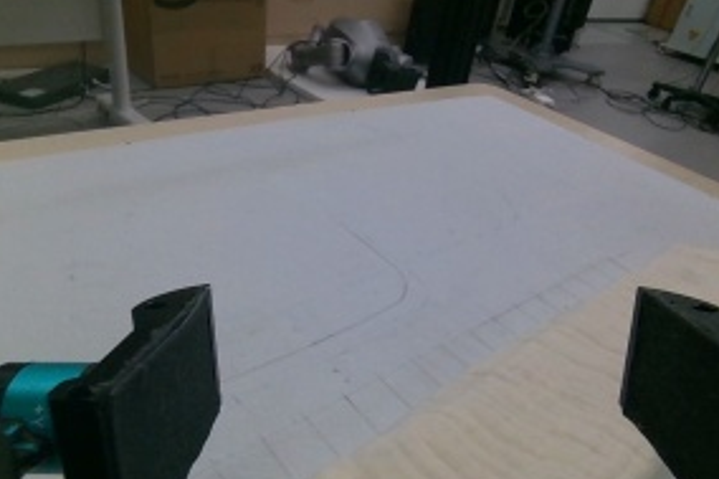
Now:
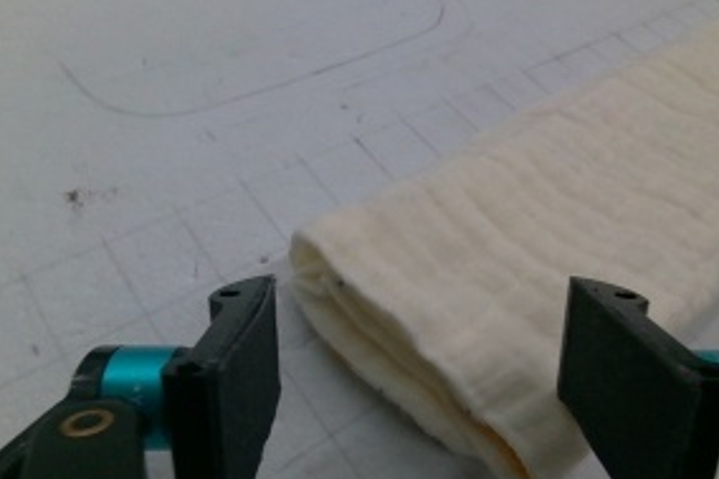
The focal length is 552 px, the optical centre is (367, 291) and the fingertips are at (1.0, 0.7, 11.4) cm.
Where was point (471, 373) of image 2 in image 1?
out of view
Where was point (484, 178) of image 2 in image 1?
[440, 432]
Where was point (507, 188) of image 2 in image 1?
[457, 438]
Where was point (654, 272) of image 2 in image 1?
out of view
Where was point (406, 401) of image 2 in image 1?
out of view
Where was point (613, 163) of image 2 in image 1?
[534, 412]
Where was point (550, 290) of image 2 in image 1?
out of view
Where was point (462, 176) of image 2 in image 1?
[423, 431]
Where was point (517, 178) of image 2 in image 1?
[464, 430]
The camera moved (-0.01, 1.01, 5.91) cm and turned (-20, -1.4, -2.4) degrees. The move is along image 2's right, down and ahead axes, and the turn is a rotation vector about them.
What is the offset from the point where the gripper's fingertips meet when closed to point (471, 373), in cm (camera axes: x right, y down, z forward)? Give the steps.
Same point in image 1: out of view, so can't triangulate
Estimated depth ~ 10.9 cm
Right of the camera = (x - centre x) * depth / focal length = (471 - 367) * 10.9 / 552 = 2.1 cm
Down from the camera = (y - centre y) * depth / focal length = (373 - 291) * 10.9 / 552 = 1.6 cm
Offset = (right, down, depth) - fingertips = (2.1, 1.6, 10.9) - (1.0, 0.7, 11.4) = (1.1, 0.9, -0.5) cm
Would the fingertips close on that exact spot? yes
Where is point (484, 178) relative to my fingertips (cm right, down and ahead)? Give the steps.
Same point in image 1: (440, 432)
Lens distortion: small
With the camera's turn undone = (440, 432) rotated by (20, 1.4, 2.4) degrees = (450, 240)
Disparity in y = 240 - 178 = 62 px
Pixels from centre = 240 - 291 = -51 px
Depth = (focal length * move down - pixels from centre * move ahead) / disparity = (552 * 1.01 - (-51) * 5.91) / 62 = (557.52 - (-301.41)) / 62 = 858.93 / 62 = 13.9 cm
Right of the camera = (x - centre x) * depth / focal length = (484 - 367) * 13.9 / 552 = 2.9 cm
Down from the camera = (y - centre y) * depth / focal length = (178 - 291) * 13.9 / 552 = -2.8 cm
Offset = (right, down, depth) - fingertips = (2.9, -2.8, 13.9) - (1.0, 0.7, 11.4) = (1.9, -3.5, 2.5) cm
Would the fingertips close on that exact spot? no
